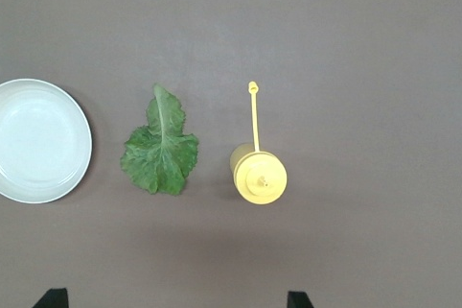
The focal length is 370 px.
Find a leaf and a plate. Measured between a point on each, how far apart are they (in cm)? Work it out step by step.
Leaf: pixel (159, 158), depth ≈ 59.9 cm
Plate: pixel (29, 130), depth ≈ 60.2 cm
Difference across the image ≈ 21.8 cm
Depth difference = 60.2 − 59.9 = 0.3 cm
Straight-line distance = √(difference across the image² + depth difference²) = √(21.8² + 0.3²) = 21.8 cm
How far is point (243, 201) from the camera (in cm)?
61.5
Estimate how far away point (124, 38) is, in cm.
58.5
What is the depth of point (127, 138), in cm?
60.6
